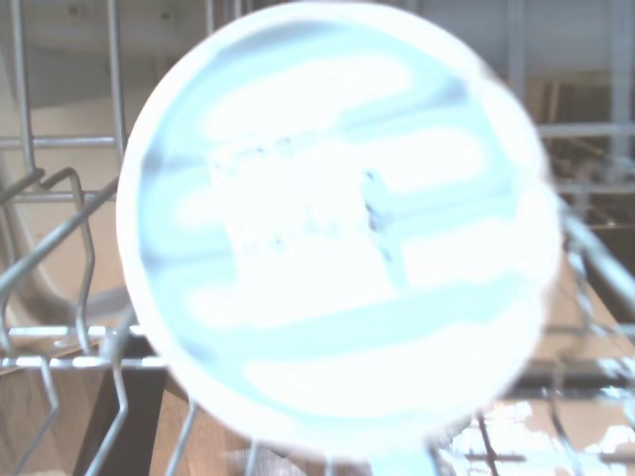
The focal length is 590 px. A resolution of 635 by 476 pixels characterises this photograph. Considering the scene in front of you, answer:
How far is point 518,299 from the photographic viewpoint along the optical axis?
0.097 m

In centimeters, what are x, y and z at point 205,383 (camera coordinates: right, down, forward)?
(-2.1, 2.4, 10.3)

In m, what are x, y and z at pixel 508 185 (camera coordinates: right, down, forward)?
(0.030, -0.009, 0.100)

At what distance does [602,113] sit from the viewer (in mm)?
198

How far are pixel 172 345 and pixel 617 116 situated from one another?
0.163 metres

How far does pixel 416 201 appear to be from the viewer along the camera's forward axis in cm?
10.4

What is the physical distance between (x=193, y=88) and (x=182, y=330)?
0.043 m

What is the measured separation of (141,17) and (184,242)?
5.95 inches

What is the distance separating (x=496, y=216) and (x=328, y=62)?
3.9 centimetres

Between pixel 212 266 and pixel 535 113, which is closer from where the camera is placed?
pixel 212 266

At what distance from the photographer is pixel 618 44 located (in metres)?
0.189

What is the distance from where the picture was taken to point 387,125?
104 mm

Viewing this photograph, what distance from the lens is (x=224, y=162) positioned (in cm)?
10.8

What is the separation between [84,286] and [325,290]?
0.173 m

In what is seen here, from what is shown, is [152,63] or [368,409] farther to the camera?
[152,63]

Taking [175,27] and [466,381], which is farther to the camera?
[175,27]

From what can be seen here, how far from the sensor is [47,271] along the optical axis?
358 mm

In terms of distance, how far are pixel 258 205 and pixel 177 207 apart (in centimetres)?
1.5

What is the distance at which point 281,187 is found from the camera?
10.7cm

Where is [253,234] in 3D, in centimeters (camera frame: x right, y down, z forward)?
(-1.3, -0.1, 10.8)

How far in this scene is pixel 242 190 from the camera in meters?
0.108
